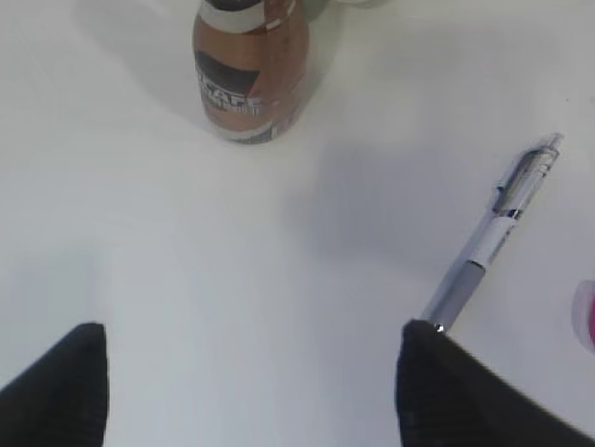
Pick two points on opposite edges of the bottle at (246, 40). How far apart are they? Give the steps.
Physical span ≈ 5.5 cm
Endpoints: (193, 40), (308, 40)
Span in pixels = 308 - 193 = 115 px
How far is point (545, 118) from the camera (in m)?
0.355
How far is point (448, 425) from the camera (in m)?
0.094
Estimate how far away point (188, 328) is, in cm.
32.5
